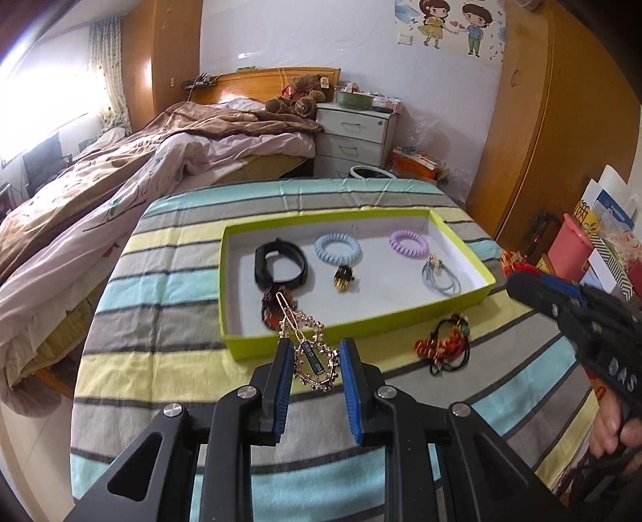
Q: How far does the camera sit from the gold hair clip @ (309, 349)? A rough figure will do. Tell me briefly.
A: Approximately 5 inches.
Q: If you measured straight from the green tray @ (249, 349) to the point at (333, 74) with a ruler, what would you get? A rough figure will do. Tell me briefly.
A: Somewhere around 69 inches.
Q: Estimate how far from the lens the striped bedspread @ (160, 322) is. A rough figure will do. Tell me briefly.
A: Close to 8 inches.
